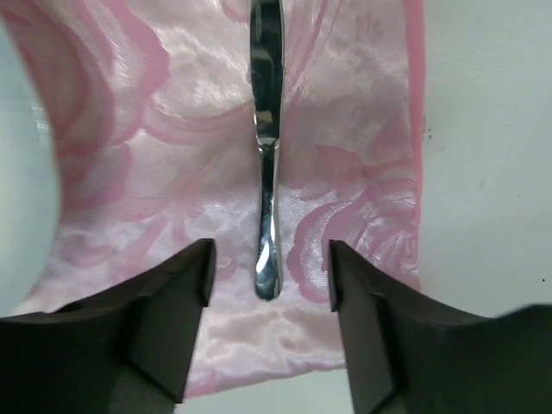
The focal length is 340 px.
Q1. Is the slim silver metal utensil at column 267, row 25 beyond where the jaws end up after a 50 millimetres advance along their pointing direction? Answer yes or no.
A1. yes

